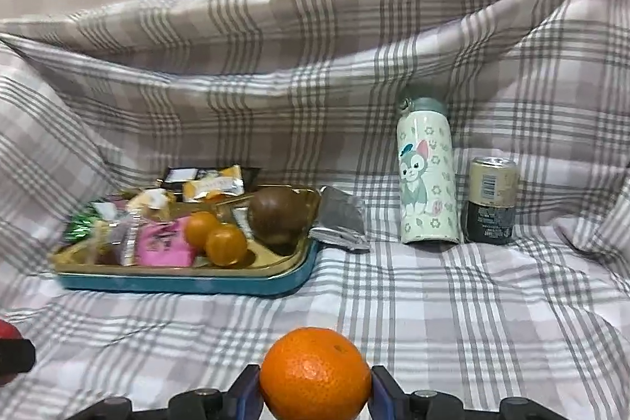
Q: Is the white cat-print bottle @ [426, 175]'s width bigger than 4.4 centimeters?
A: Yes
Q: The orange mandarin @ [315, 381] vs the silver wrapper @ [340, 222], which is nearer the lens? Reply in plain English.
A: Comparing the orange mandarin @ [315, 381] and the silver wrapper @ [340, 222], the smaller distance from the camera belongs to the orange mandarin.
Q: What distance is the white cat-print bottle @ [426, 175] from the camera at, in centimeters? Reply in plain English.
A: In this image, the depth of the white cat-print bottle @ [426, 175] is roughly 42.3 centimeters.
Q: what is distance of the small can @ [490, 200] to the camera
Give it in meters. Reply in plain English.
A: From where the picture was taken, the small can @ [490, 200] is about 0.417 meters away.
